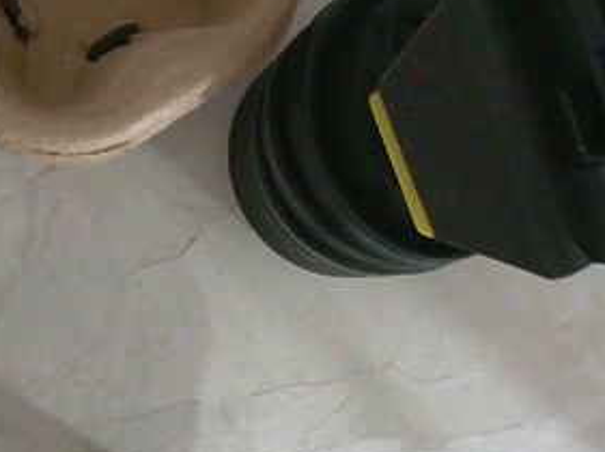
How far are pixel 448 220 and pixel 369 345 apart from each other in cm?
14.2

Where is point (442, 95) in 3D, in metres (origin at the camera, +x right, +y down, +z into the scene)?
(0.029, -0.027, 0.175)

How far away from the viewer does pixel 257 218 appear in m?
0.299

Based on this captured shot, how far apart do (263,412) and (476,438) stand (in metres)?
0.088

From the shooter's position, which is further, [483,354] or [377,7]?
[483,354]

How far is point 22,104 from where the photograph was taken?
220 mm

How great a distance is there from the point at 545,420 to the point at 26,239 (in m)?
0.214

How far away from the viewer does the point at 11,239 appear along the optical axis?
0.285 meters

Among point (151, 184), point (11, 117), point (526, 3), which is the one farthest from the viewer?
point (151, 184)

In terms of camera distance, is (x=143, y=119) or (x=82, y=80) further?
(x=82, y=80)

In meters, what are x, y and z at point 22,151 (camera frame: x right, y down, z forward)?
(-0.073, -0.019, 0.222)

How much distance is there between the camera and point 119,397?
293mm

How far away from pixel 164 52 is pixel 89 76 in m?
0.030

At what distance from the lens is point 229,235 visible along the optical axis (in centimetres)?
30.8

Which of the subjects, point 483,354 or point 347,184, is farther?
point 483,354

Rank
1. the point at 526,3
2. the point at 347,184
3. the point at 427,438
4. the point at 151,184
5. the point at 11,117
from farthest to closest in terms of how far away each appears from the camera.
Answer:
1. the point at 427,438
2. the point at 151,184
3. the point at 347,184
4. the point at 11,117
5. the point at 526,3

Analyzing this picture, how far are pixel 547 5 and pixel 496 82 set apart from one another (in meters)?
0.017

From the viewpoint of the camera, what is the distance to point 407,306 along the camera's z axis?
1.073 ft

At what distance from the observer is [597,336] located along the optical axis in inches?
13.90

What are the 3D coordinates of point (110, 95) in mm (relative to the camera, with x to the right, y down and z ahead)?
(-51, -35, 226)

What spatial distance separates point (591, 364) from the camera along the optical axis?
351 millimetres

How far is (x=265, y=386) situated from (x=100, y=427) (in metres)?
0.060

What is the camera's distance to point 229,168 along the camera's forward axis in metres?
0.309
